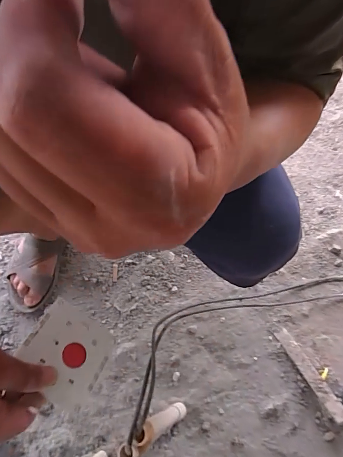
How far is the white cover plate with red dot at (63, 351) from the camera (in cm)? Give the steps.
Endpoints: (103, 326), (46, 401)
Real span ≈ 9.6 cm
Apparent span = √((103 - 46)² + (401 - 326)²) = 94 px
Focal length ≈ 300 px
Depth = focal length · real span / apparent span = 300 · 9.6 / 94 = 30.6 cm
